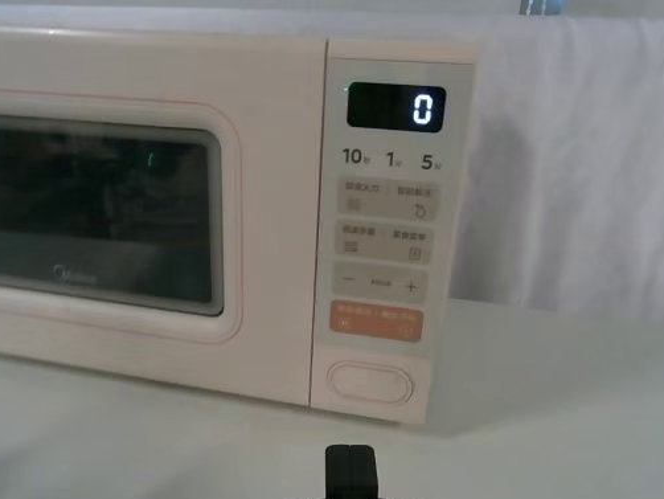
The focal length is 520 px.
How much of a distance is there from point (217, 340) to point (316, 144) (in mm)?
153

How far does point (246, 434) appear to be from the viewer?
1.150 ft

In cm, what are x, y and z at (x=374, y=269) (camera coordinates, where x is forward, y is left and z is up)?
(32.2, -2.6, -1.2)

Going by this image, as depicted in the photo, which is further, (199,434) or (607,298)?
(607,298)

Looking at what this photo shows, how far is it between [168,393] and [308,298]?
0.142m

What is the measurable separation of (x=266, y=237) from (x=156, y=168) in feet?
0.271

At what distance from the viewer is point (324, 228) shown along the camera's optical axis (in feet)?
1.048

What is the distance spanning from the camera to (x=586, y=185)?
0.617m

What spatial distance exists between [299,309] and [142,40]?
0.185 metres

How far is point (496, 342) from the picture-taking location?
499 millimetres

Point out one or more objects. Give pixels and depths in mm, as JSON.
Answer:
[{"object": "button", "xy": [367, 383], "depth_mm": 349}]

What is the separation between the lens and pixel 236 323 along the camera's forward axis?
0.353 metres

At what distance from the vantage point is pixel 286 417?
1.219 feet

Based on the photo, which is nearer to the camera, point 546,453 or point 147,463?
point 147,463

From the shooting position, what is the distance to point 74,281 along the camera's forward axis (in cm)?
37.3

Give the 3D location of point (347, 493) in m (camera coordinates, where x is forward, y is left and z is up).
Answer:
(0.143, -0.004, -0.069)

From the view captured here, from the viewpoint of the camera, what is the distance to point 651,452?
0.363 meters

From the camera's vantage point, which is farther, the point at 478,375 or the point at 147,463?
the point at 478,375
